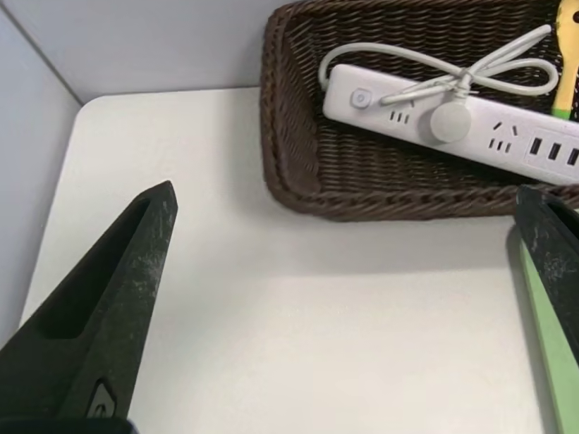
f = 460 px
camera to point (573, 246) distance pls Roughly 9.4 cm.
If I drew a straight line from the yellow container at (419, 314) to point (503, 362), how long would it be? I can't find the yellow container in this picture.
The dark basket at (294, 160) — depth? The camera is 35.2 cm from the dark basket at (294, 160).
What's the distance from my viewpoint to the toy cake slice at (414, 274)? I can't tell, because I don't see any toy cake slice.
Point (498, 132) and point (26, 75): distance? Best guess: 41.9 cm.
